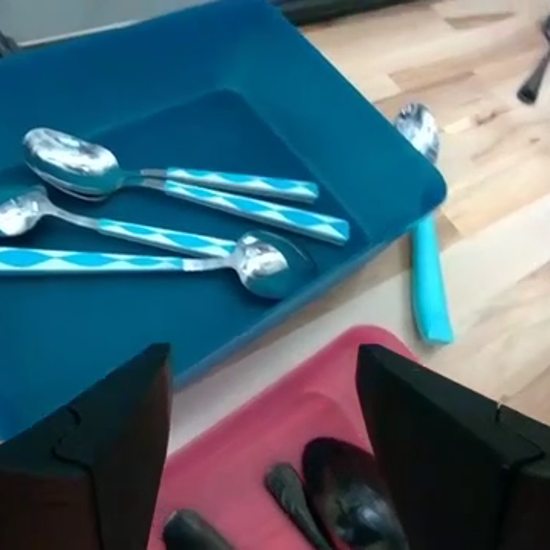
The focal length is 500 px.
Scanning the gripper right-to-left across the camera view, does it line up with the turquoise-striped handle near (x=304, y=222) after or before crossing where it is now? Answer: before
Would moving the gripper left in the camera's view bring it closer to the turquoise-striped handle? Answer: no
